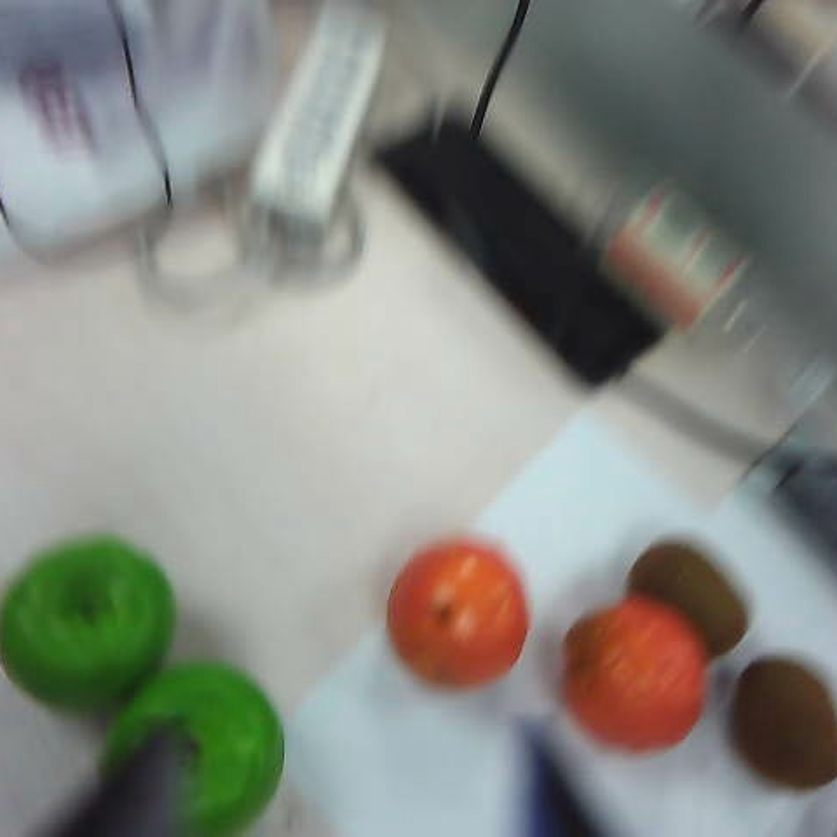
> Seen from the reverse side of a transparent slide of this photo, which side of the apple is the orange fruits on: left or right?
left
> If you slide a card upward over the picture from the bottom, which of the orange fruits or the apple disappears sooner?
the apple
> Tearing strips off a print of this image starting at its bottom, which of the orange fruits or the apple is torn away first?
the apple
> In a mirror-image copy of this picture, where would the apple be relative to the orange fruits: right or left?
right
